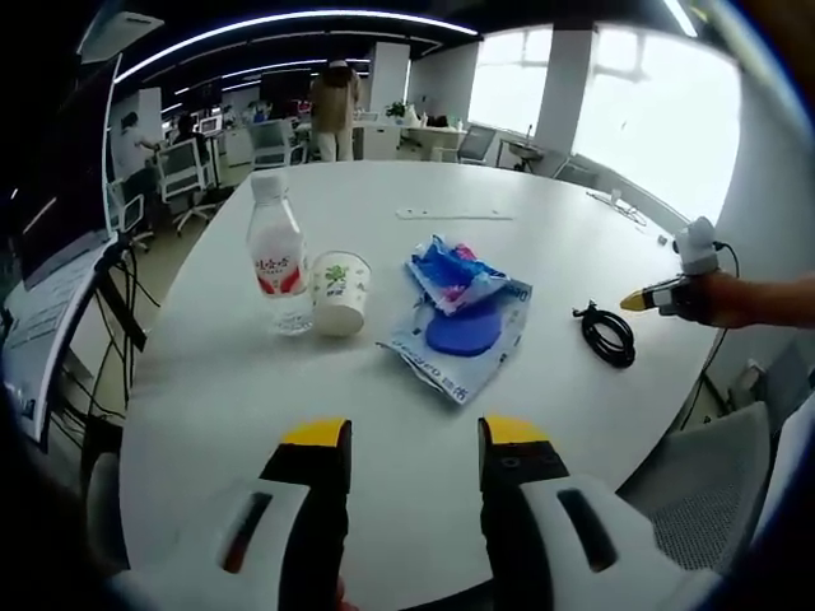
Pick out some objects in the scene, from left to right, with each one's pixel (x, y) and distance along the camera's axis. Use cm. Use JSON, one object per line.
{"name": "white paper cup", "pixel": [269, 185], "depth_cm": 17.7}
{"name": "office chair", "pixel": [273, 141], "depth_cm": 201.1}
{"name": "clear plastic water bottle", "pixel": [275, 242], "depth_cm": 20.3}
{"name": "white paper cup", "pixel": [340, 285], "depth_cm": 26.6}
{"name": "green potted plant", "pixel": [397, 110], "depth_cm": 285.4}
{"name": "blue snack wrapper", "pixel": [455, 280], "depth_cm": 33.7}
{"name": "blue snack wrapper", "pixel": [460, 378], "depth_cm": 25.6}
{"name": "blue plastic lid", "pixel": [474, 330], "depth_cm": 30.1}
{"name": "office chair", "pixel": [475, 145], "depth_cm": 227.5}
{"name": "coiled black cable", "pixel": [622, 355], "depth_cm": 28.9}

